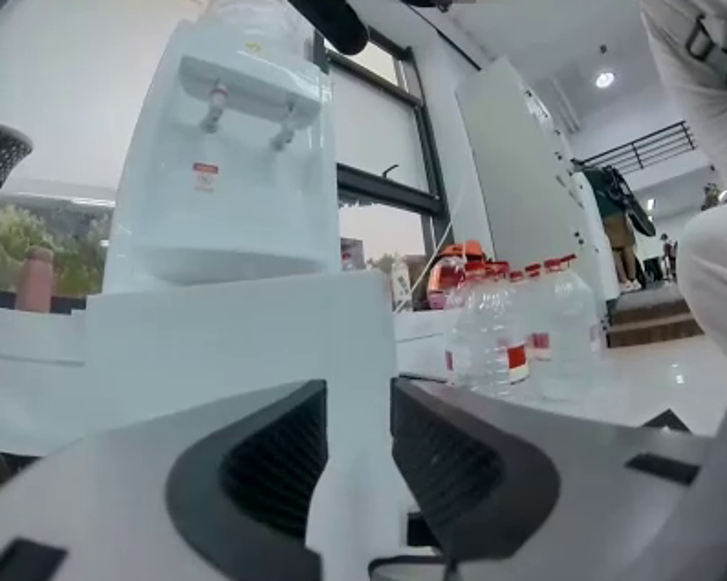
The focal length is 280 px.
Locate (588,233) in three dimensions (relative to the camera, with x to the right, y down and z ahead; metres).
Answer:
(1.402, -0.308, 1.422)

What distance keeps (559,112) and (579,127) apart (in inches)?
53.14

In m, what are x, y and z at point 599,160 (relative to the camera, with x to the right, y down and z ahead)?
(6.405, -3.247, 5.571)

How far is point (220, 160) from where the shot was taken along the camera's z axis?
329 millimetres

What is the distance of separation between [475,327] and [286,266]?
25.21 inches

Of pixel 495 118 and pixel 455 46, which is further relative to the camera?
pixel 455 46

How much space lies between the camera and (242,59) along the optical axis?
0.320m

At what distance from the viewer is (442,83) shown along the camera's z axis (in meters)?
1.638

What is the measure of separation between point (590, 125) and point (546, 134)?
305.06 inches

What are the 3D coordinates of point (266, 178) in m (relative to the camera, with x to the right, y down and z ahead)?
(-0.144, -0.162, 0.371)

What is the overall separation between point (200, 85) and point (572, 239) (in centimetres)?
149.8

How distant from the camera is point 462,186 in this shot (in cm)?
155.9

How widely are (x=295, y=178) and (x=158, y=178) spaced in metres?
0.200

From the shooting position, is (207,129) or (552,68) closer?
(207,129)

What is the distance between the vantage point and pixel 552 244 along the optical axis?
3.948 ft

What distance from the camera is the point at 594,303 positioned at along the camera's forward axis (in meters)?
0.834

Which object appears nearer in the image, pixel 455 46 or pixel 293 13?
pixel 293 13

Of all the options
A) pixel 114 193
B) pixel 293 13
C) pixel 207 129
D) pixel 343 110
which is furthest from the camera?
pixel 343 110

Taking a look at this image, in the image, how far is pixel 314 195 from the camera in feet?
1.333

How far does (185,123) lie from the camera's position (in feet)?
0.982

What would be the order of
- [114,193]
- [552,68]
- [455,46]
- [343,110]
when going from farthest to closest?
[552,68] → [455,46] → [343,110] → [114,193]

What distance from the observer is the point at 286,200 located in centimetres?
38.6

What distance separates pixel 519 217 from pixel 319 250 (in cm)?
132.7
